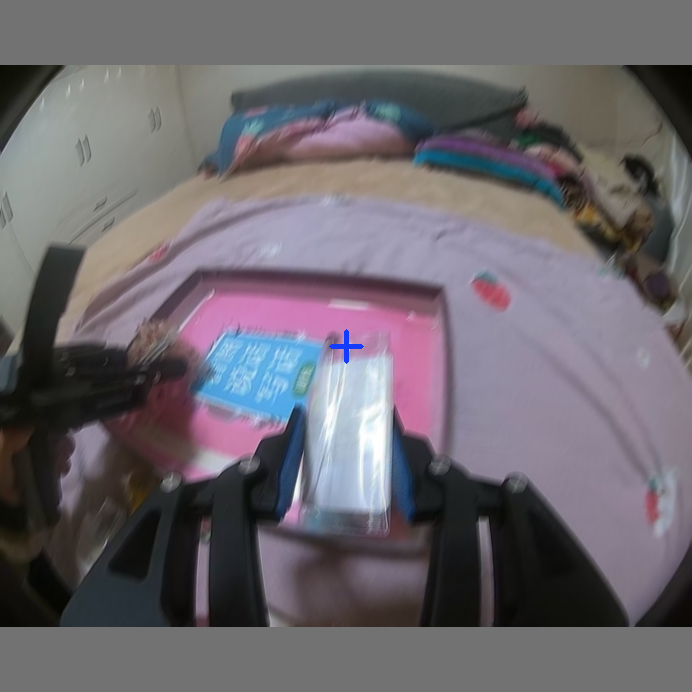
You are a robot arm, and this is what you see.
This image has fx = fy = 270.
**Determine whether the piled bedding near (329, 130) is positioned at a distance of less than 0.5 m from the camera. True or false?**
false

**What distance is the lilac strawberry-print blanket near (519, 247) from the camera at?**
around 0.369 m

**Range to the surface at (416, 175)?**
around 0.696 m

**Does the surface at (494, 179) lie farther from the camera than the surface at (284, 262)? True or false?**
true

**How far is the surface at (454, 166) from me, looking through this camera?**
around 0.748 m

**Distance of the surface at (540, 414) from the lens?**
around 0.180 m

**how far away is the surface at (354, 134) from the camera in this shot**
around 0.847 m

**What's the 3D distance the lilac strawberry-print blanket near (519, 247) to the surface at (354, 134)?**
around 0.902 m

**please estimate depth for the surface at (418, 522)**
around 0.063 m

